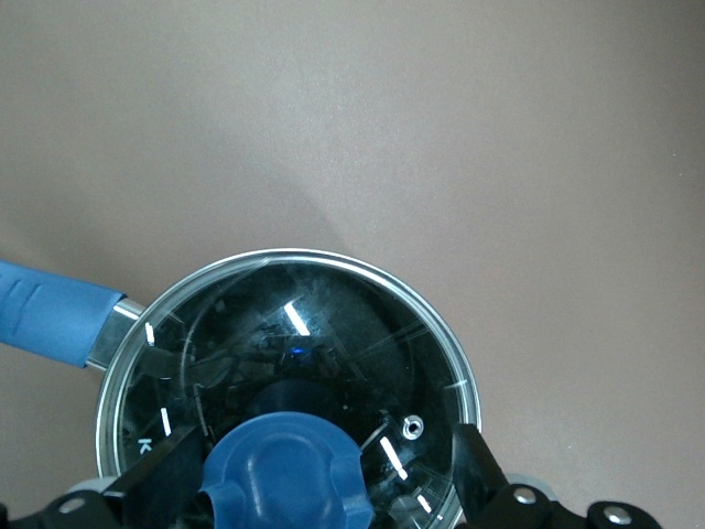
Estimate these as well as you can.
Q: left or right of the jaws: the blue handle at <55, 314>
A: The answer is left.
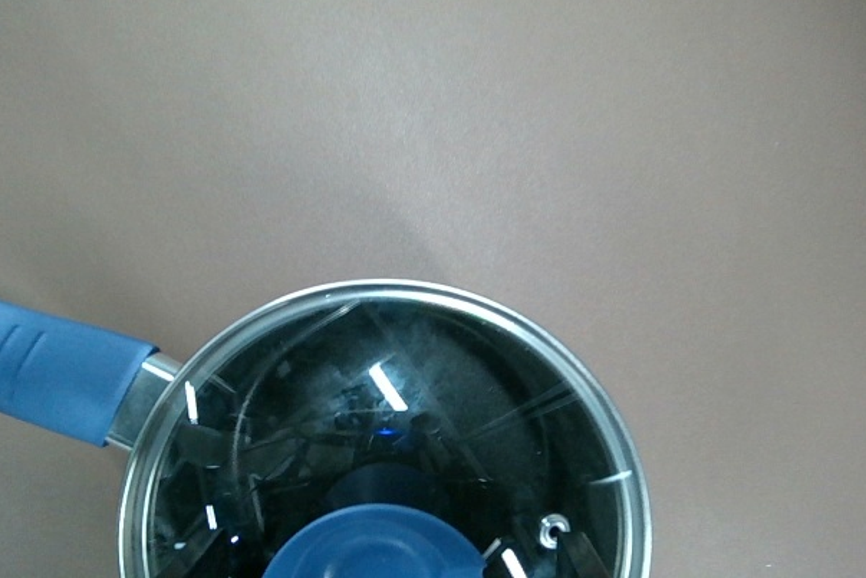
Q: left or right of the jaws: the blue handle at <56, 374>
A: The answer is left.
